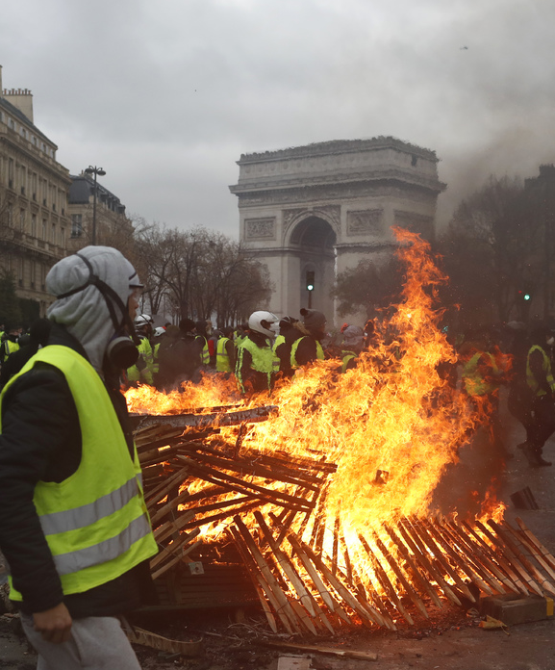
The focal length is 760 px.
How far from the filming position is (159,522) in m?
4.58

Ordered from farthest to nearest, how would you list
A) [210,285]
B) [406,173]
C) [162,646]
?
[406,173], [210,285], [162,646]

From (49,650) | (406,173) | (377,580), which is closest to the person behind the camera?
(49,650)

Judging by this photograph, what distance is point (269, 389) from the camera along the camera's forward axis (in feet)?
30.7

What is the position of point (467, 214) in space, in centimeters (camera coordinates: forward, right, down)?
(2709, 678, -430)

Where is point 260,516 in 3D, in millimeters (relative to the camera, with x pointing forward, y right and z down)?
(4781, -109, 1139)

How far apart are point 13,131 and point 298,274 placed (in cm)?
2587

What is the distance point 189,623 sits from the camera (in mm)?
4388

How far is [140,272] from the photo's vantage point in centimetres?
4421

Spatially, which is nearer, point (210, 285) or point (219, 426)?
point (219, 426)

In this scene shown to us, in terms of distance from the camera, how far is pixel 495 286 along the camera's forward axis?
1214 inches

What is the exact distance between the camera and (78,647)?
2188mm

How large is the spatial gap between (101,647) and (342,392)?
5089 mm

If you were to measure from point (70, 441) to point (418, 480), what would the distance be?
4.27 metres

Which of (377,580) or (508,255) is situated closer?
(377,580)

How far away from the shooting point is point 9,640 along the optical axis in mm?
4208

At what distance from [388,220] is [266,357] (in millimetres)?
50178

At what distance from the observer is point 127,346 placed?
2.38 metres

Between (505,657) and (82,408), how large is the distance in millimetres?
2919

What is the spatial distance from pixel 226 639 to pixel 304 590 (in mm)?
520

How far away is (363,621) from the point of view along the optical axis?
438 centimetres

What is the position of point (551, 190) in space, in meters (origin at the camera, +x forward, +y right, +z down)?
(26.91, 9.71, -5.13)
